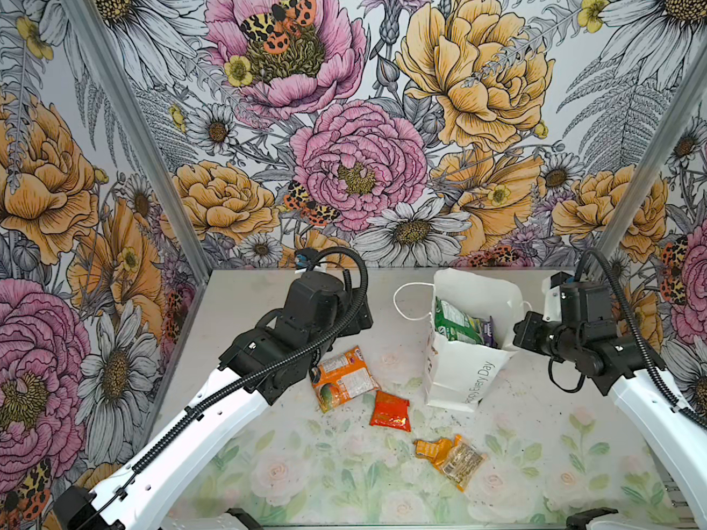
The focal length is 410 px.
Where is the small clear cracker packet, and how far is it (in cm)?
(462, 461), 85.7 cm
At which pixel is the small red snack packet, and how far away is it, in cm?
(387, 410), 92.3 cm
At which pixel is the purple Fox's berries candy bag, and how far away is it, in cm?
(490, 341), 91.5 cm
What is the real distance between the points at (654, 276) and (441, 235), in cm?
54.8
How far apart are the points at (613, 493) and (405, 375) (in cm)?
50.3
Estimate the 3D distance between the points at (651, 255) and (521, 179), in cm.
37.5
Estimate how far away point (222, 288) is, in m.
1.198
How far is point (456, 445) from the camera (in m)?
0.874
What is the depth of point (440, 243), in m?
1.201
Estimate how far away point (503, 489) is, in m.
0.838
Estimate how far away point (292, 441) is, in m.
0.894
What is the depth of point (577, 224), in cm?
116.1
